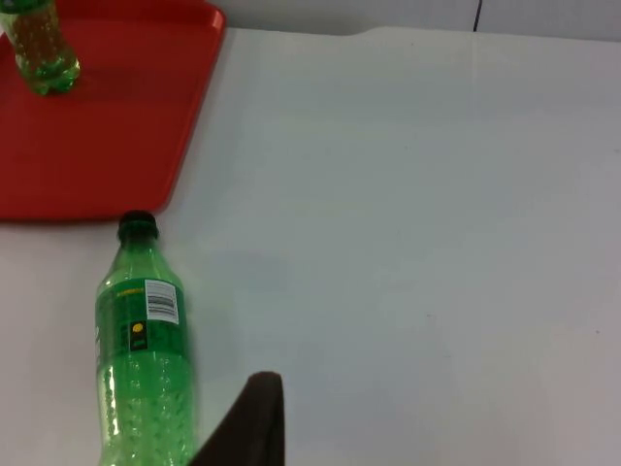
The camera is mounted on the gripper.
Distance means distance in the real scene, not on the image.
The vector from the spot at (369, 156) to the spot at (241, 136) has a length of 13.0 cm.
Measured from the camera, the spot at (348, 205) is 52.9 cm away.
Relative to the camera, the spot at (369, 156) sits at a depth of 56.9 cm.
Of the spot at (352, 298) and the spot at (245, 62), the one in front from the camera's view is the spot at (352, 298).
